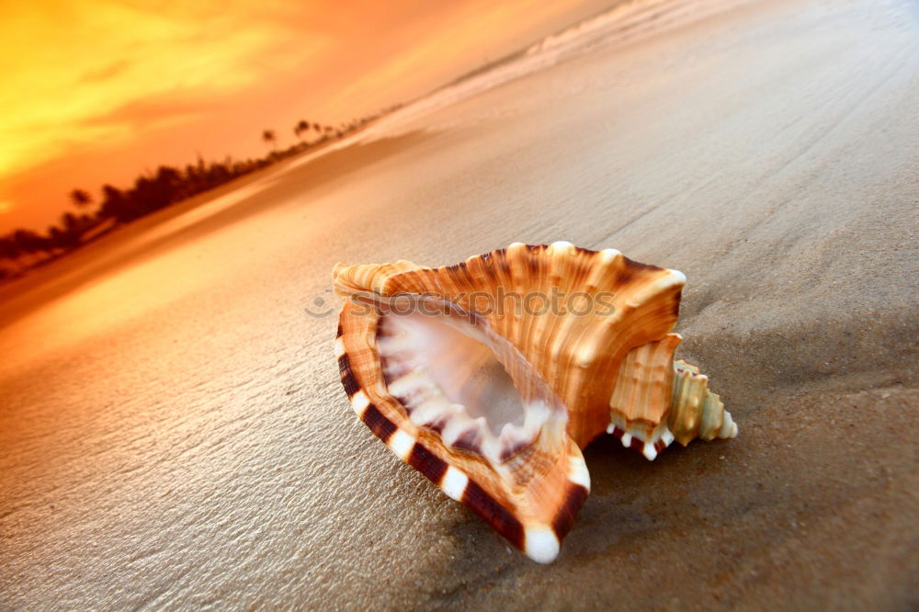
(1) The seashell at x=520, y=374 — how wide is it in reality, in centimetres? Roughly is fine.
Solution: Close to 11 centimetres.
(2) Depth reading at the seashell at x=520, y=374, in centimetres? Roughly is fine.
Solution: Maybe 22 centimetres.
